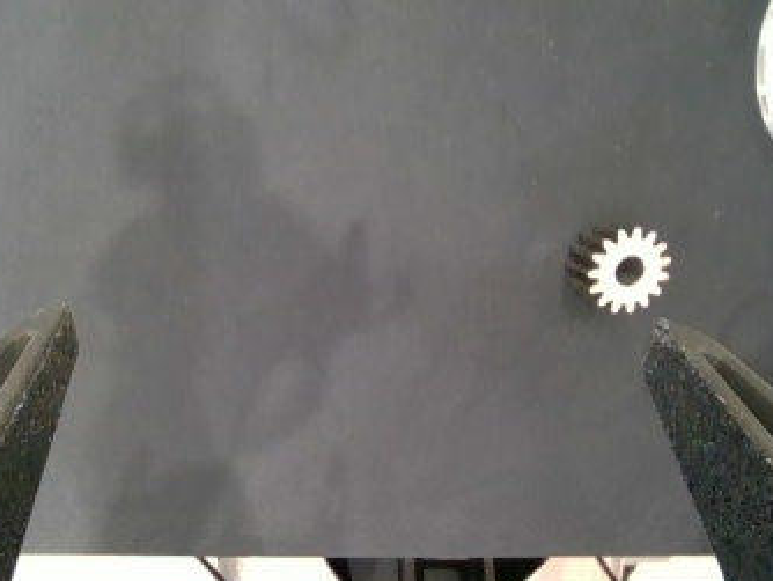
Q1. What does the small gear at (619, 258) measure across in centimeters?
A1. To grasp the small gear at (619, 258), the gripper must open about 4.5 cm.

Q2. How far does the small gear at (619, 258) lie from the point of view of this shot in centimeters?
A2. The small gear at (619, 258) sits 35.7 cm from the camera.

